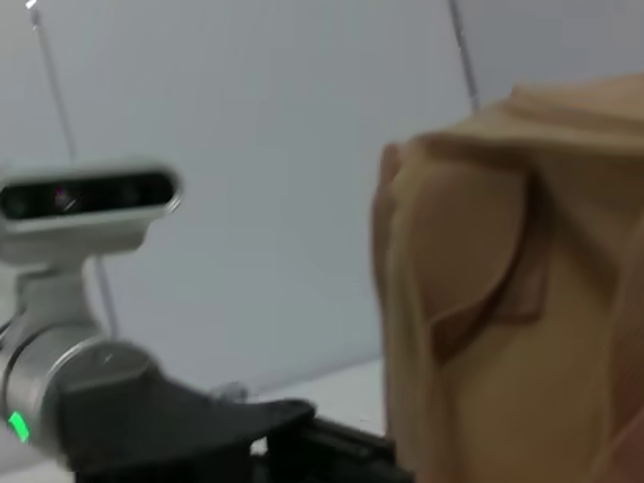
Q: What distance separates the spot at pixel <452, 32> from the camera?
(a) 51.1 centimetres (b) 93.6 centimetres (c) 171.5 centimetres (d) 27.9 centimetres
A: (b)
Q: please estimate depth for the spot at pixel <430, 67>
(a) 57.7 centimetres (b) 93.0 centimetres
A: (b)
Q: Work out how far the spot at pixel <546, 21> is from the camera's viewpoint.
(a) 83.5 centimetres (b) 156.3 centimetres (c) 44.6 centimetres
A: (a)
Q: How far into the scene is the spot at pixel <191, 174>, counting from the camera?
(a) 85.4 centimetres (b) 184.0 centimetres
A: (a)
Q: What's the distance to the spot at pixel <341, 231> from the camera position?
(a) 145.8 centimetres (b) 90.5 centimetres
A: (b)
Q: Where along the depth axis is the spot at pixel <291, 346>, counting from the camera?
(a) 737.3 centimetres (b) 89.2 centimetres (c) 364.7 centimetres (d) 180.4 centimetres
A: (b)
